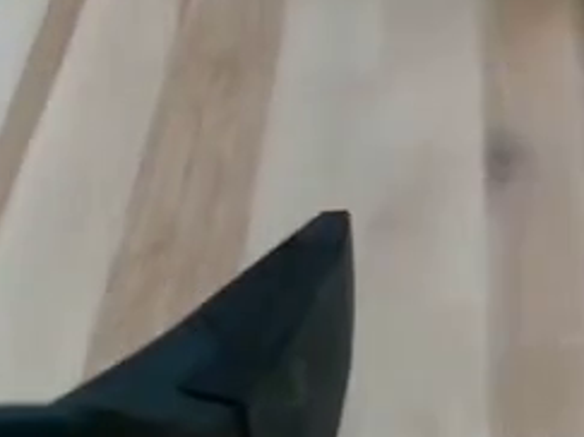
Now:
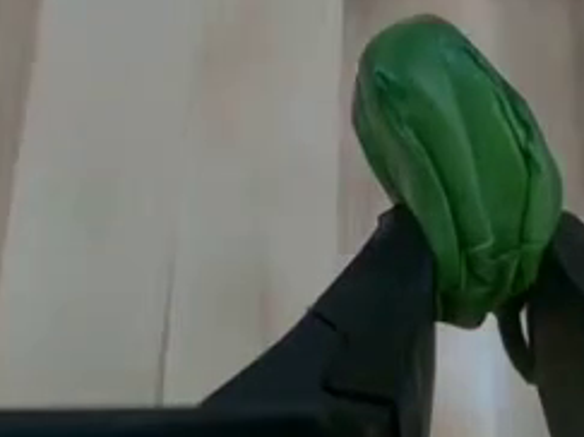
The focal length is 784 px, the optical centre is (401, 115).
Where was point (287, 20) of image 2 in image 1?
[443, 195]
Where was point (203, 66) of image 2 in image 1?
[378, 230]
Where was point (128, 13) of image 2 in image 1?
[320, 190]
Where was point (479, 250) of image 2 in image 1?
moved
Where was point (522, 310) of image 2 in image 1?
on the gripper
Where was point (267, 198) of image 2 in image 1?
[432, 334]
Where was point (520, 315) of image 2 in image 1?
on the gripper
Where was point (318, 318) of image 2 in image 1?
on the gripper
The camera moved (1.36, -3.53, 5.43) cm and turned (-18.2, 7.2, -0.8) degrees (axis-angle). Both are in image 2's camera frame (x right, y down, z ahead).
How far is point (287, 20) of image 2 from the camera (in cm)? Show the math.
Match in image 1: (443, 195)
Lens distortion: small
Without the rotation = (443, 195) rotated by (18.2, -7.2, 0.8) degrees = (344, -57)
Shift in y = -57 - 20 = -77 px
Pixels from centre = -57 - 115 = -172 px
Depth = (focal length × move down - pixels from centre × move ahead) / shift = (784 × (-3.53) - (-172) × 5.43) / (-77) = (-2767.52 - (-933.96)) / (-77) = -1833.56 / (-77) = 23.8 cm
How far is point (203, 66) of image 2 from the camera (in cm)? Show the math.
Match in image 1: (378, 230)
Lens distortion: small
Without the rotation = (378, 230) rotated by (18.2, -7.2, 0.8) degrees = (277, -23)
Shift in y = -23 - 66 = -89 px
Pixels from centre = -23 - 115 = -138 px
Depth = (focal length × move down - pixels from centre × move ahead) / shift = (784 × (-3.53) - (-138) × 5.43) / (-89) = (-2767.52 - (-749.34)) / (-89) = -2018.18 / (-89) = 22.7 cm
